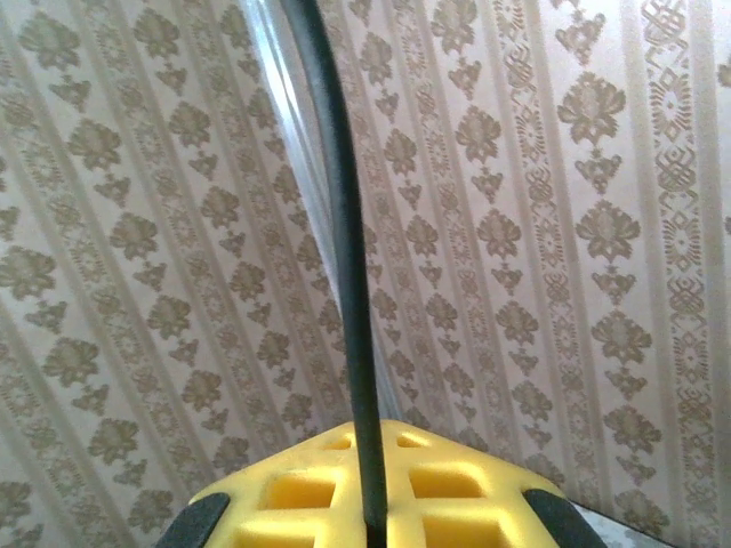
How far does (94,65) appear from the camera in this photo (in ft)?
2.014

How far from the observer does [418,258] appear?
0.737 metres

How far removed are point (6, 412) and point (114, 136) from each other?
1.300 ft

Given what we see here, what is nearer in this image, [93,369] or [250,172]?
[93,369]

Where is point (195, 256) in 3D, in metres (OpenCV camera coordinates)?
(-0.279, -0.028, 0.717)

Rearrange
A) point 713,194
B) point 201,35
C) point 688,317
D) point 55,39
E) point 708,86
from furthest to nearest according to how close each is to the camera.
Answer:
point 201,35 > point 55,39 > point 688,317 > point 713,194 > point 708,86

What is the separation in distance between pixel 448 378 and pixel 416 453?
0.760 m

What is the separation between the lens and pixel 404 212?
0.718m

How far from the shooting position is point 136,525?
2.217 ft

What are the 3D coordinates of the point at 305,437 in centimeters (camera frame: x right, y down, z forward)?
(-12.3, 32.0, 86.6)

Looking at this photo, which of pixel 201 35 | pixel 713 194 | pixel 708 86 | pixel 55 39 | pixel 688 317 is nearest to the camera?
pixel 708 86

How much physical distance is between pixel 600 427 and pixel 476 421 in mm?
232

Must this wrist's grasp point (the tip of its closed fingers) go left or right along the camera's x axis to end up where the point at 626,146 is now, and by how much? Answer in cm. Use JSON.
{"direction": "right", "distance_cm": 26.0}

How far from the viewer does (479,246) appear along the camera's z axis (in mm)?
637

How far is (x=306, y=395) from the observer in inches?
34.01

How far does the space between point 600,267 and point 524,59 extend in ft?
0.823

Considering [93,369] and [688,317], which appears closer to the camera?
[688,317]

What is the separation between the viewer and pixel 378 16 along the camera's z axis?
0.602 metres

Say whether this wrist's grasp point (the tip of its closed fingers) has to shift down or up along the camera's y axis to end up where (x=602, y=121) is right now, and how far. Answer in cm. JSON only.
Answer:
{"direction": "up", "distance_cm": 19.2}

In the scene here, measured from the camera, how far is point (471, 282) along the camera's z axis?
67.5cm

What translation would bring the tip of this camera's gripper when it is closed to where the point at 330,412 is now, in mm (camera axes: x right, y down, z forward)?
(-78, 246, 809)

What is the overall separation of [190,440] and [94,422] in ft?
0.484

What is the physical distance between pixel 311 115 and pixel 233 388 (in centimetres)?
49.4

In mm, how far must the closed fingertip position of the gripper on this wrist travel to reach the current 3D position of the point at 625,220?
481

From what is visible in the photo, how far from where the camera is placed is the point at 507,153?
1.795ft

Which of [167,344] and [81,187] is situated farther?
[167,344]

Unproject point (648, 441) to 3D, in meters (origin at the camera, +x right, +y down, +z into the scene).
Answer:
(0.354, 0.212, 0.558)
